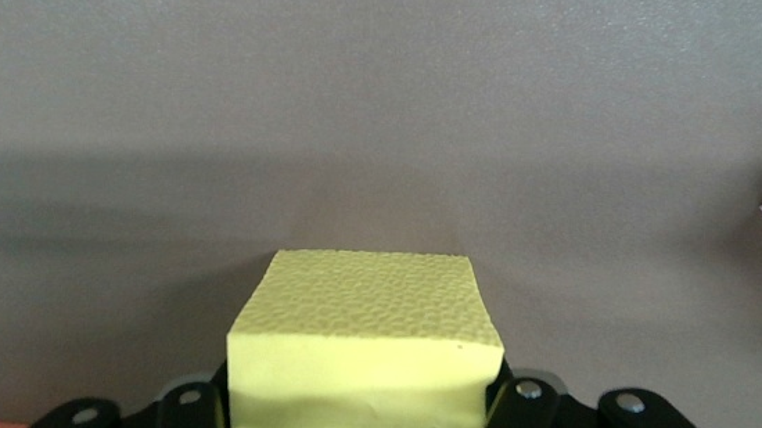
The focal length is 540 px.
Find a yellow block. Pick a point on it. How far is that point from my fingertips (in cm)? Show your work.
Where the fingertips would meet: at (369, 338), depth ≈ 16.4 cm
Yellow block: at (366, 355), depth ≈ 10.9 cm
Ahead = object depth - fingertip depth = 10.9 - 16.4 = -5.5 cm
Right of the fingertips ≈ 0.3 cm
Down from the fingertips ≈ -1.7 cm
Straight-line distance = sqrt(ahead^2 + right^2 + down^2) = sqrt((-5.5)^2 + 0.3^2 + (-1.7)^2) = 5.8 cm
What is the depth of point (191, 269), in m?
0.168
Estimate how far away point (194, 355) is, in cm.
17.1
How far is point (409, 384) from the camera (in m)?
0.110
